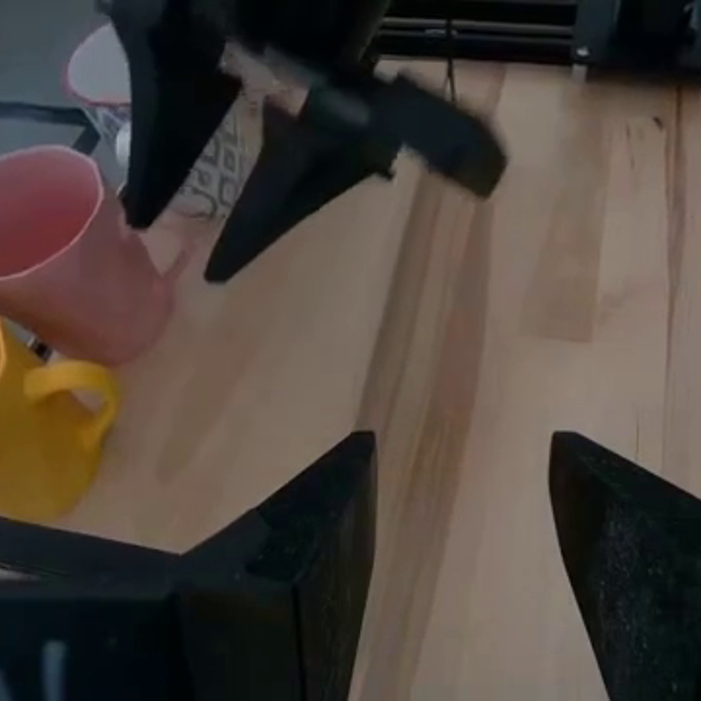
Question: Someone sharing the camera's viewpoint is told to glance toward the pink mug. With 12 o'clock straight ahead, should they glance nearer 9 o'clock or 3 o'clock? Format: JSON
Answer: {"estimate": "9 o'clock"}

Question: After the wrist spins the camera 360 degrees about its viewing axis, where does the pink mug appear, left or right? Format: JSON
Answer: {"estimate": "left"}

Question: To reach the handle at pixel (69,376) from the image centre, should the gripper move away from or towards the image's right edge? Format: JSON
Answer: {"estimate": "away from"}

